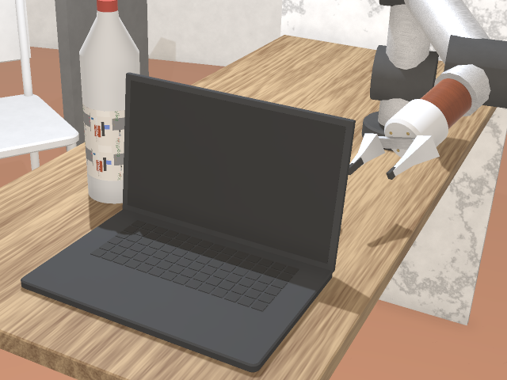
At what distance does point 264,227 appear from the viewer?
1.055 m

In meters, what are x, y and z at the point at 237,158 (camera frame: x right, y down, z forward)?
(-0.022, -0.043, 1.042)

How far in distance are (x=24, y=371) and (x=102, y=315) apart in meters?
1.184

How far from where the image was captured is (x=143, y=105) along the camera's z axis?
42.79 inches

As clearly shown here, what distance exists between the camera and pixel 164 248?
3.478 feet

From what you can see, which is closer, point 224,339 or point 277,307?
point 224,339

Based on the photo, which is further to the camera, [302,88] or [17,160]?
[17,160]

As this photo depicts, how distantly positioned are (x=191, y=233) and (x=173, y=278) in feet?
0.396

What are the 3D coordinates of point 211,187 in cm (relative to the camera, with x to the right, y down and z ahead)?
(-6.0, -0.4, 107.5)

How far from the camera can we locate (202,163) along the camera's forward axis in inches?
42.14

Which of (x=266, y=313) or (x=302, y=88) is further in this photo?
(x=302, y=88)

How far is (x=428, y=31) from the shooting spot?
1.247 metres

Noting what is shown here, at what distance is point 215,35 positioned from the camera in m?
4.337

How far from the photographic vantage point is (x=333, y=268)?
1027 millimetres

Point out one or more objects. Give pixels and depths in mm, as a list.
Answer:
- bottle (106, 100): 1122 mm

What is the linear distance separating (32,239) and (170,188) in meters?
0.211

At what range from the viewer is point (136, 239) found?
1078 mm

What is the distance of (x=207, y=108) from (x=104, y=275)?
0.867 ft
